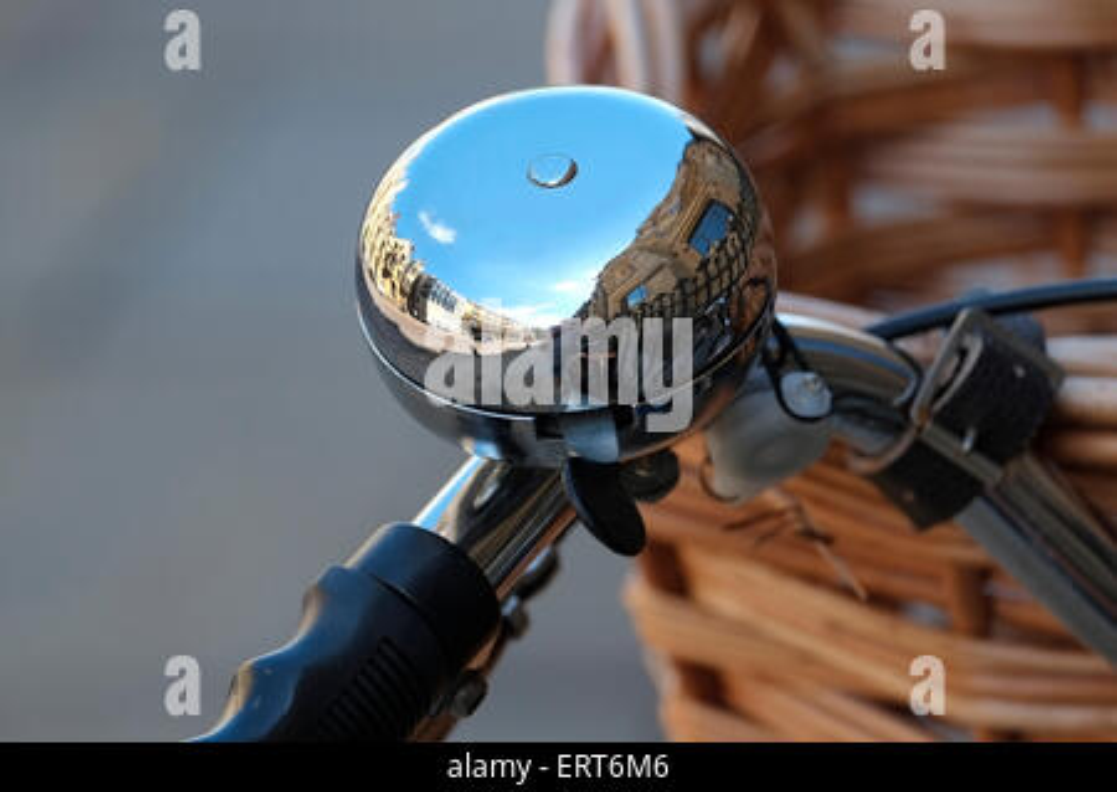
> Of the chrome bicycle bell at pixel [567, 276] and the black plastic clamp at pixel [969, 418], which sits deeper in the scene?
I think the black plastic clamp.
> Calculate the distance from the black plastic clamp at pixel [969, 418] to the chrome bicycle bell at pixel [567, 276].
About 9.4 centimetres.
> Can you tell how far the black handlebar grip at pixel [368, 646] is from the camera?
Depth: 39.8 centimetres.
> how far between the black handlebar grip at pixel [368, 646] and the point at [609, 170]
It's about 7.7 centimetres.
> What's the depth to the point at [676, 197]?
About 40.1 centimetres from the camera.
